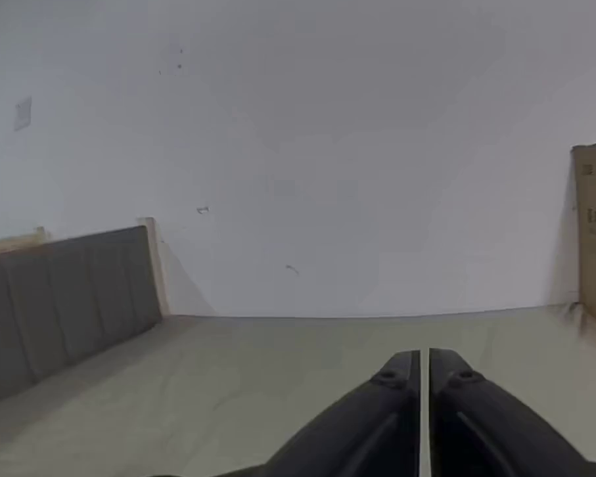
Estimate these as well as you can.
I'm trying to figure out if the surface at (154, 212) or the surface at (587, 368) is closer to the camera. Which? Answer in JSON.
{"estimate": "surface at (587, 368)"}
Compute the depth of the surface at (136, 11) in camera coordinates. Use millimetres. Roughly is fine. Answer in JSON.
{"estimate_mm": 1413}
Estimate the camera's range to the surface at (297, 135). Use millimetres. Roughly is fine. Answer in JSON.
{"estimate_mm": 1196}
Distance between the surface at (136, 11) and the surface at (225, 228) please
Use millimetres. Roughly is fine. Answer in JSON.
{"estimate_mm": 1066}
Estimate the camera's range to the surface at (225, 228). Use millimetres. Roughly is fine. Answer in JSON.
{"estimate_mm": 1350}
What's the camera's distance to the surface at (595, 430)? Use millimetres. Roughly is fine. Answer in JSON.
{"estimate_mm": 412}
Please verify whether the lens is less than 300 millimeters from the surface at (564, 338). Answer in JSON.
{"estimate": false}
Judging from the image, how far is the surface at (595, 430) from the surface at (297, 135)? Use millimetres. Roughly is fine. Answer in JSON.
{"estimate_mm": 1121}
